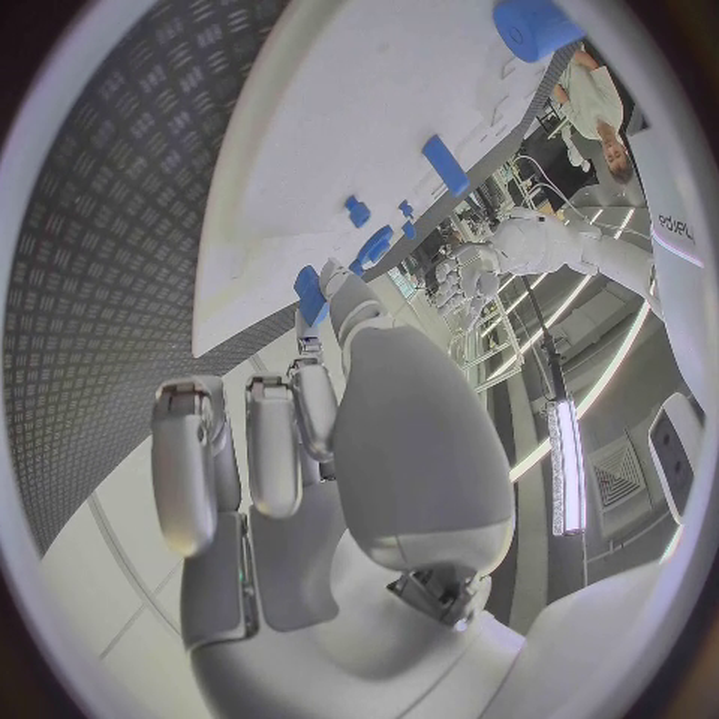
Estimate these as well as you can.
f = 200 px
The range offset of the spot at pixel [346, 249] beyond the spot at pixel [208, 307] is 102 mm.
The range offset of the spot at pixel [487, 276] beyond the spot at pixel [435, 150] is 207 mm.
Seen from the camera, the spot at pixel [346, 131] lies at a depth of 55 mm.
Taking depth into account, the spot at pixel [208, 307] and the spot at pixel [229, 261] are 31 mm apart.
Looking at the spot at pixel [204, 228] and the spot at pixel [229, 261], what sits nearer the lens is the spot at pixel [204, 228].
The estimated distance from the spot at pixel [346, 249] to the spot at pixel [204, 228] is 158 mm.
